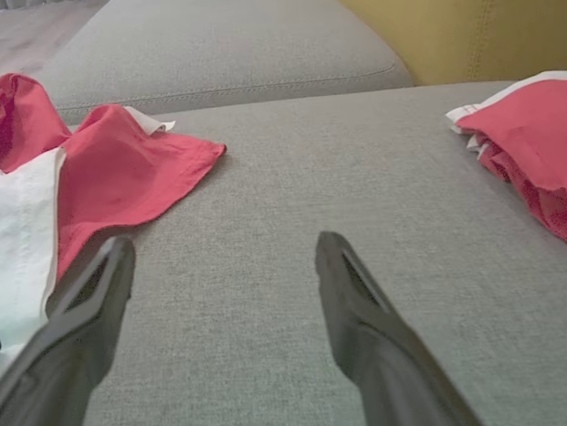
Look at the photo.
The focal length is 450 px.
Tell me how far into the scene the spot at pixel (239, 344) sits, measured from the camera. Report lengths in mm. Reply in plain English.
The spot at pixel (239, 344) sits 185mm from the camera.

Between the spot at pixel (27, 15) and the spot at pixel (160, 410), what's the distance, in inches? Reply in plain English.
The direct distance between the spot at pixel (27, 15) and the spot at pixel (160, 410) works out to 135.4in.

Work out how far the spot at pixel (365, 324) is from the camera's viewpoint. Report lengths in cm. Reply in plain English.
Seen from the camera, the spot at pixel (365, 324) lies at a depth of 8.0cm.

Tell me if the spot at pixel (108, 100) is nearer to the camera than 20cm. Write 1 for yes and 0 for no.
0

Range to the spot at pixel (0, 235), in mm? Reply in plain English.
In camera coordinates, the spot at pixel (0, 235) has a depth of 200mm.

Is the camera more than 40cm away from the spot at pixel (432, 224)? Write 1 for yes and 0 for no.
0

